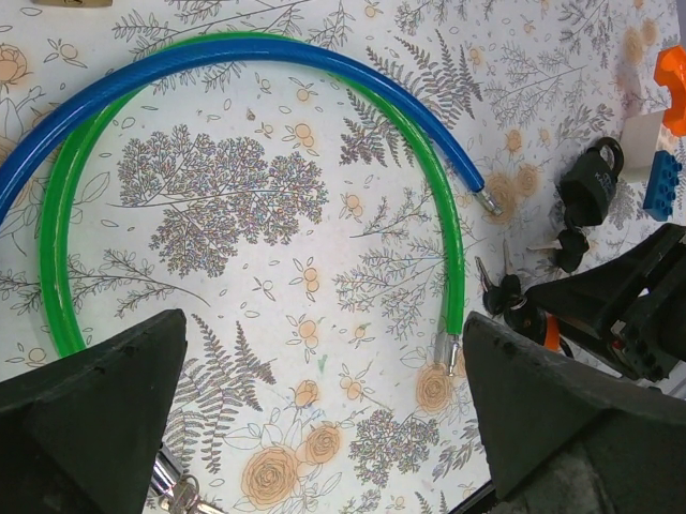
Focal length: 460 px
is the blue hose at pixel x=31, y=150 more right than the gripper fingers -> Nope
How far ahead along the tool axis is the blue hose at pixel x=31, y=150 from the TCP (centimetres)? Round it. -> Roughly 10 cm
